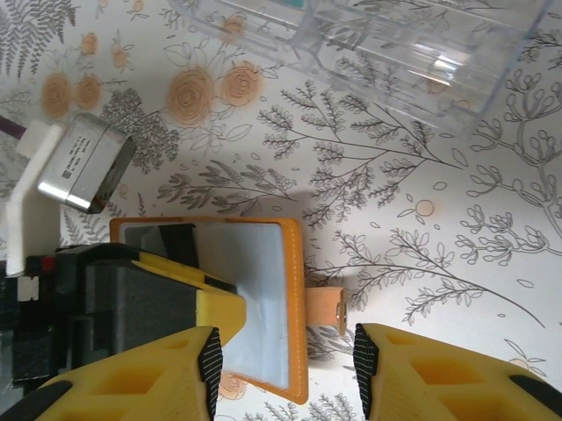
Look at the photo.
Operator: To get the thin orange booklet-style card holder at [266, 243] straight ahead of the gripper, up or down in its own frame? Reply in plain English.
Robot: In the gripper's own frame, the vertical direction toward the thin orange booklet-style card holder at [266, 243] is down.
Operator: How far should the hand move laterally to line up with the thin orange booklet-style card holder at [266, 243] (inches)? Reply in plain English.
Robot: Taken left-right from the claw, the thin orange booklet-style card holder at [266, 243] is located 0.4 in left.
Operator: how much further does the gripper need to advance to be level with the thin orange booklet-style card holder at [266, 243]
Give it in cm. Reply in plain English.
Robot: In the gripper's forward direction, the gap from the tips to the thin orange booklet-style card holder at [266, 243] measures 10.0 cm.
